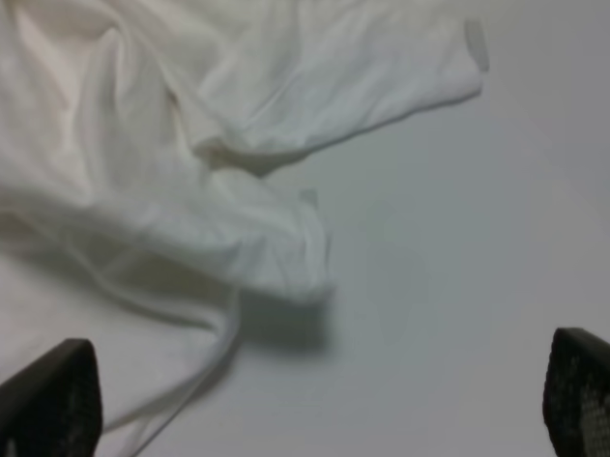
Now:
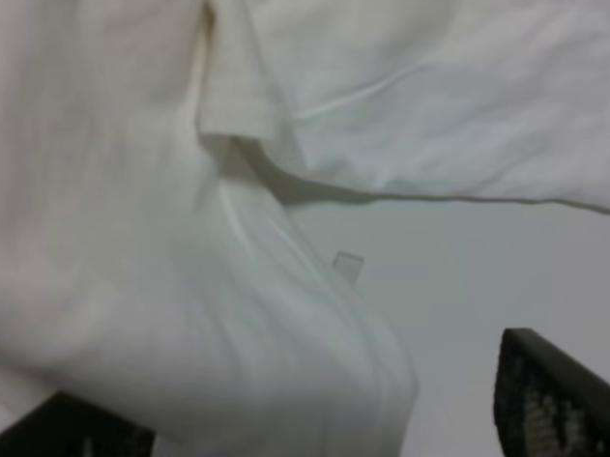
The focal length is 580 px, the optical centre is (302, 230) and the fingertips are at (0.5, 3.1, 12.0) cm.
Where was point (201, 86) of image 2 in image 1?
[184, 132]
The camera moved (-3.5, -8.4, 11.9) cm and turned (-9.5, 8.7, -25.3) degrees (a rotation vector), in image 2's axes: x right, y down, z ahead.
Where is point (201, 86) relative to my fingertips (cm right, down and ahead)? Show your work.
Match in image 1: (184, 132)
Lens distortion: small
Corrected for the turn = (184, 132) rotated by (9.5, -8.7, 25.3) degrees = (164, -40)
Disparity in y = -40 - 86 = -126 px
Pixels from centre = -40 - 230 = -270 px
Depth = (focal length * move down - pixels from centre * move ahead) / disparity = (580 * (-8.4) - (-270) * 11.9) / (-126) = (-4872 - (-3213)) / (-126) = -1659 / (-126) = 13.2 cm
Right of the camera = (x - centre x) * depth / focal length = (201 - 302) * 13.2 / 580 = -2.3 cm
Down from the camera = (y - centre y) * depth / focal length = (86 - 230) * 13.2 / 580 = -3.3 cm
Offset = (right, down, depth) - fingertips = (-2.3, -3.3, 13.2) - (0.5, 3.1, 12.0) = (-2.8, -6.4, 1.2) cm
Would closing now pinch that exact spot? no
